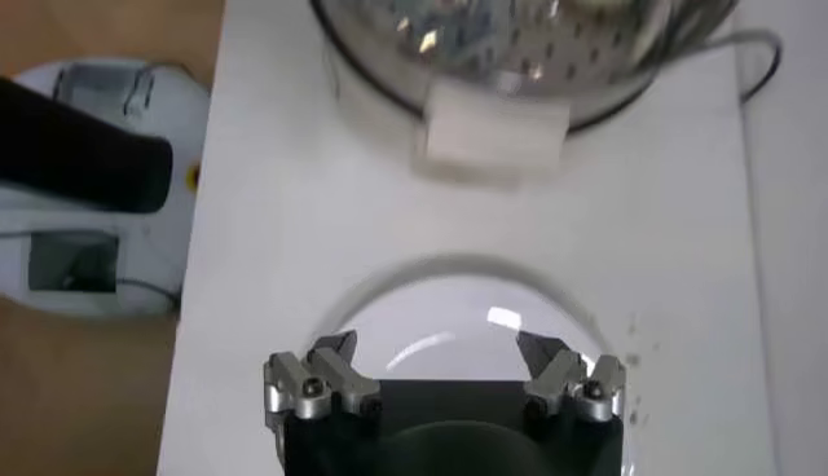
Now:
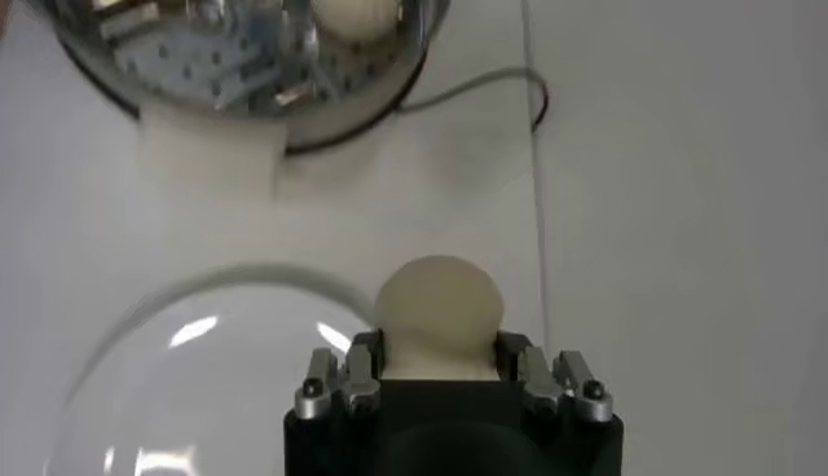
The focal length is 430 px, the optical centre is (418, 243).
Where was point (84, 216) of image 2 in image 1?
[304, 217]
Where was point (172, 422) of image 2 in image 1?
hidden
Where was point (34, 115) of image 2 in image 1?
[259, 119]
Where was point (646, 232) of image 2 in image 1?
out of view
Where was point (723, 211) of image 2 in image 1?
out of view
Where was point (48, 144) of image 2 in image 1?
[271, 146]
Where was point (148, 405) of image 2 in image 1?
hidden
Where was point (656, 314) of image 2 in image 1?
out of view
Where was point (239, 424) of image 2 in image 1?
hidden
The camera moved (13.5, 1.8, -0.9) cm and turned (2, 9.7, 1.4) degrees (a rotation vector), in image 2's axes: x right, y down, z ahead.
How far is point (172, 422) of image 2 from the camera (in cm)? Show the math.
Same point in image 1: hidden, so can't triangulate
Depth by eye ~ 38.3 cm
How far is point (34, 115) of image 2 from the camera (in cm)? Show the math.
Same point in image 1: (259, 119)
Lens distortion: small
With the camera's turn undone = (259, 119) rotated by (-2, -9.7, -1.4) degrees = (169, 131)
Disparity in x = 169 - 34 = 135 px
Pixels from centre = 169 - 418 = -249 px
Depth = (focal length * move right - pixels from centre * move ahead) / disparity = (430 * 13.5 - (-249) * (-0.9)) / 135 = (5805 - 224.1) / 135 = 5580.9 / 135 = 41.3 cm
